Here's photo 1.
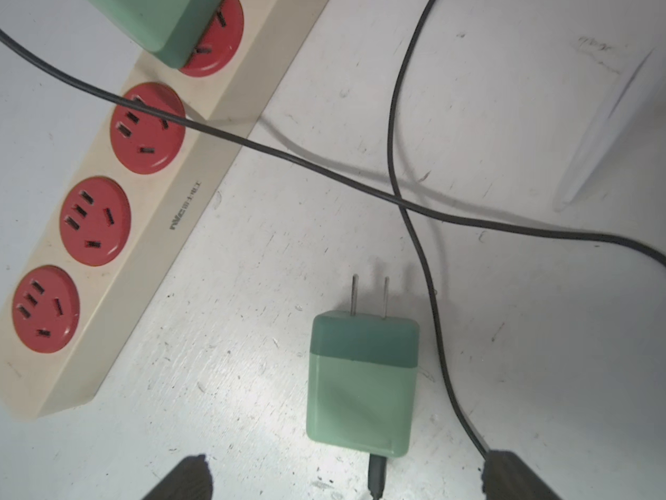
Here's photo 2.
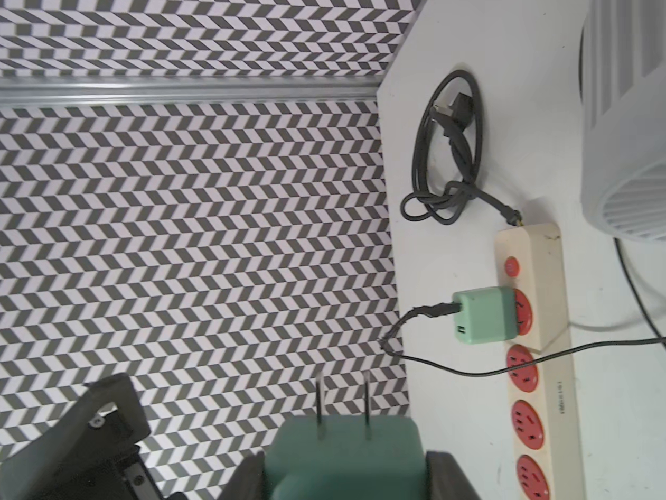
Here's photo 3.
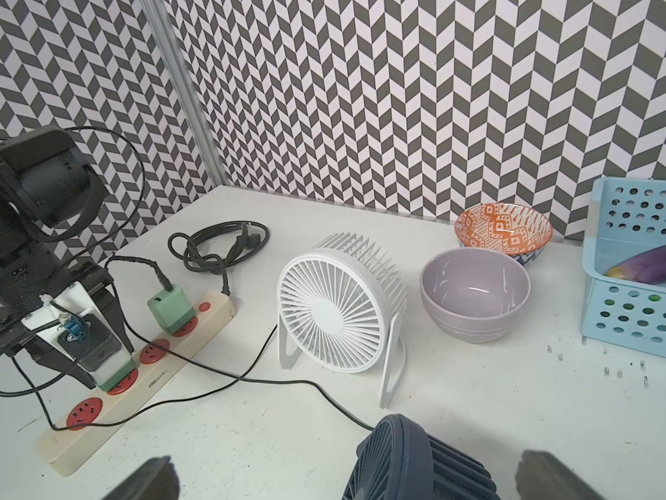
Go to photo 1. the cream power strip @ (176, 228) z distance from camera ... 0.165 m
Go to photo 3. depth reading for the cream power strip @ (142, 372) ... 0.404 m
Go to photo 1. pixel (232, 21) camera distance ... 0.144 m
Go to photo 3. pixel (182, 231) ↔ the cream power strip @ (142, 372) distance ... 0.366 m
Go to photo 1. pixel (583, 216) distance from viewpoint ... 0.144 m
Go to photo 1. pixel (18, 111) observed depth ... 0.204 m
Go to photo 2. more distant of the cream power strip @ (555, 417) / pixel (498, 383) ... pixel (498, 383)
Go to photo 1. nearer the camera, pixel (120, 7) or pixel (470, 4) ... pixel (120, 7)
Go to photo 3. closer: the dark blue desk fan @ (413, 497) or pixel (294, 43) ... the dark blue desk fan @ (413, 497)
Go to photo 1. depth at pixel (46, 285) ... 0.152 m
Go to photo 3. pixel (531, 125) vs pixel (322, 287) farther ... pixel (531, 125)
